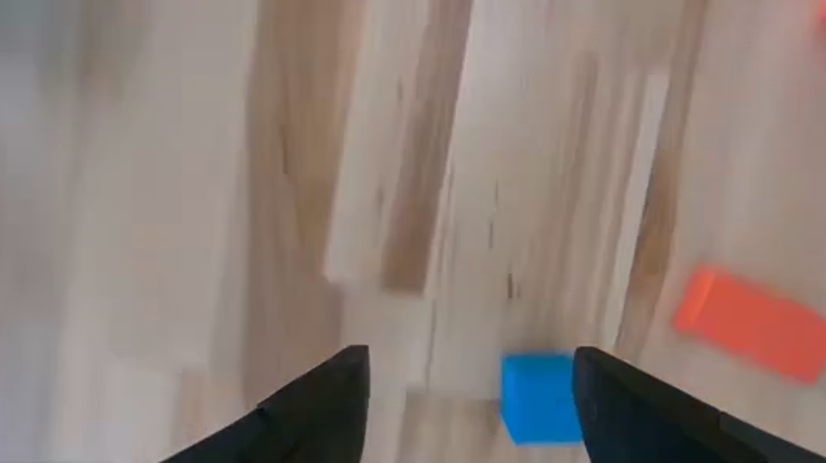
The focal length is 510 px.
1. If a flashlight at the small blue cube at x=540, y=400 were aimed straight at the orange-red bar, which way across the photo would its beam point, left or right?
Right
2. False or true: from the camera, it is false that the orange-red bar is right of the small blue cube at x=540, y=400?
False
